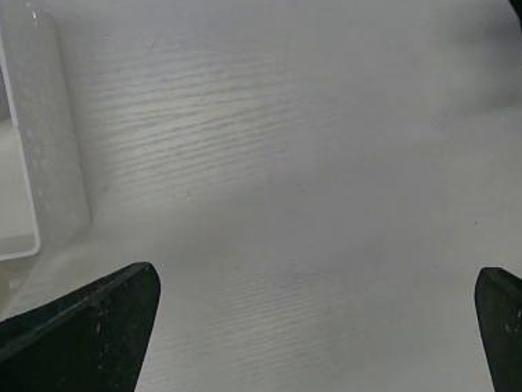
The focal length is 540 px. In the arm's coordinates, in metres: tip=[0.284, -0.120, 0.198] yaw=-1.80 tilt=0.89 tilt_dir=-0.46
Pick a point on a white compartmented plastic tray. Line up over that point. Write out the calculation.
White compartmented plastic tray: pixel (51, 137)
Going straight down, the gripper lands at: (248, 236)
Error right in the image ≈ -0.095 m
Error up in the image ≈ 0.050 m
Image right, in the arm's axes = (cos(yaw), sin(yaw)) = (cos(-1.80), sin(-1.80)) = (-0.227, -0.974)
Image up, in the arm's axes = (-sin(yaw), cos(yaw)) = (0.974, -0.227)
Move = error right × image right + error up × image up = -0.095 × (-0.227, -0.974) + 0.050 × (0.974, -0.227) = (0.070, 0.081) m
New position = tip + move = (0.284, -0.120) + (0.070, 0.081) = (0.354, -0.039) m
Length of the move = √(0.070² + 0.081²) = 0.107 m
Lined up to begin with (within 0.02 m)? 0.107 ≥ 0.02, so no
